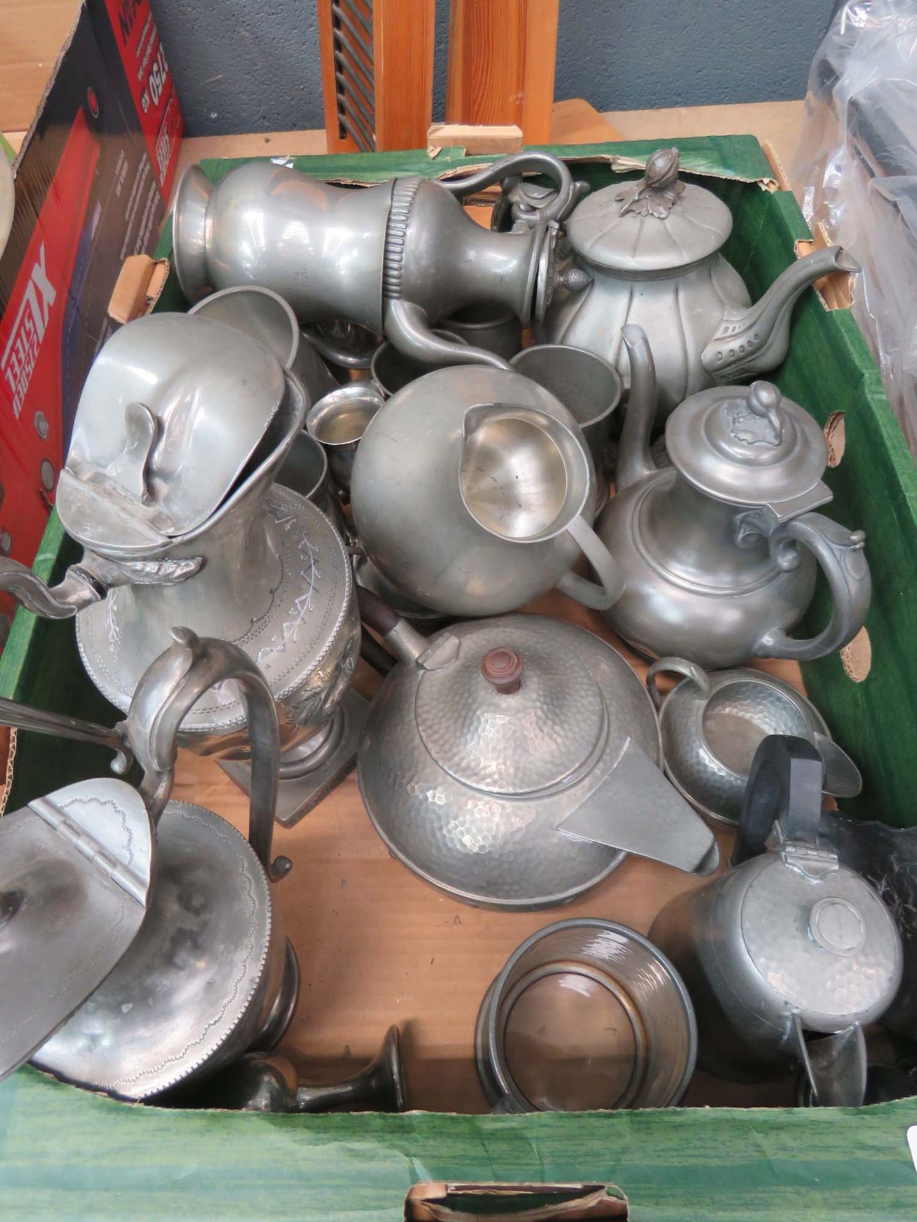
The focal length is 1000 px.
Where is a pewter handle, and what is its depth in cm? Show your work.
Location: (179, 699)
Opposite edges: (174, 628), (281, 877)
Span in pixels = sqrt((281 - 174)^2 + (877 - 628)^2) = 271 px
True span ≈ 10.9 cm
Depth = focal length * true span / span in pixels = 1000 * 10.9 / 271 = 40.2 cm
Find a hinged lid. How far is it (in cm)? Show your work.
Location: (165, 429)
Opposite edges: (82, 541), (236, 331)
Span in pixels = sqrt((236 - 82)^2 + (541 - 331)^2) = 260 px
True span ≈ 11.4 cm
Depth = focal length * true span / span in pixels = 1000 * 11.4 / 260 = 43.8 cm
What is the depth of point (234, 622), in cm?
52.1
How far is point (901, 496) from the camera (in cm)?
63.6
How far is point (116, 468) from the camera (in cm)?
43.6
